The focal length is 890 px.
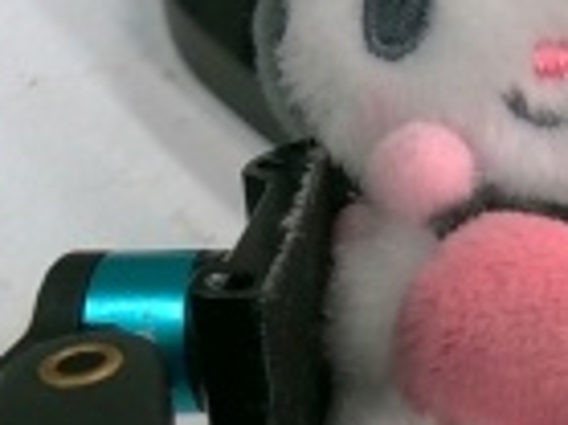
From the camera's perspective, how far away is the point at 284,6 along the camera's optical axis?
0.108 metres

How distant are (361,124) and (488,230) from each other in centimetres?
2.3

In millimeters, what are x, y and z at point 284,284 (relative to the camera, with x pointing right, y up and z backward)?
(0, -7, -88)

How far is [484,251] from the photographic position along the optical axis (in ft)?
0.272

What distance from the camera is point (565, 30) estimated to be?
0.297ft

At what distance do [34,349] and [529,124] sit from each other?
5.3cm

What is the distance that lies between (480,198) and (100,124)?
213mm

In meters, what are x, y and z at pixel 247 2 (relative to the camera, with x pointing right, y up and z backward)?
(-0.011, 0.073, -0.322)

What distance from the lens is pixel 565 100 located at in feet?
0.298

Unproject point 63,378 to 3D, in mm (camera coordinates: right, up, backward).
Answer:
(-17, -13, -77)

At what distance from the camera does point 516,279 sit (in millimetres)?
80

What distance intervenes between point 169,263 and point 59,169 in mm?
197

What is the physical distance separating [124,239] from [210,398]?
7.27 inches

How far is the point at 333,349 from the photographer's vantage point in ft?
0.321

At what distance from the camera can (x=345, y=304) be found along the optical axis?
0.098 meters

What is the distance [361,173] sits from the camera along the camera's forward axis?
0.339ft

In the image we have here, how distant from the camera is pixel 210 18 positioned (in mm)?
318
